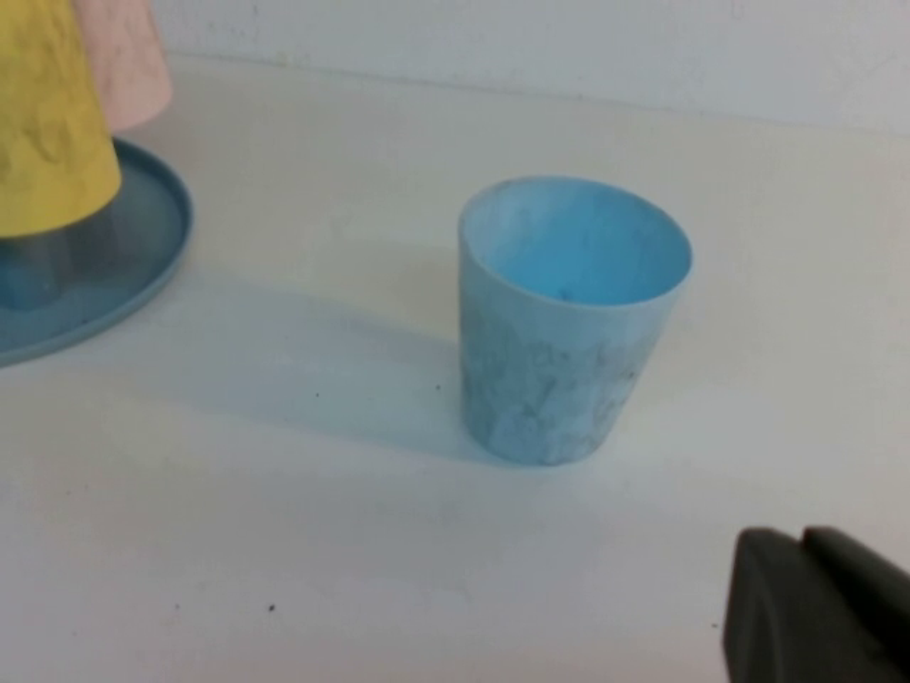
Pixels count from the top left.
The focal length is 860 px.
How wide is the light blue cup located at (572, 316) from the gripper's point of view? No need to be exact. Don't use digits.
Seven centimetres
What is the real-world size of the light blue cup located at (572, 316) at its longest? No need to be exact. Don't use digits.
Eleven centimetres
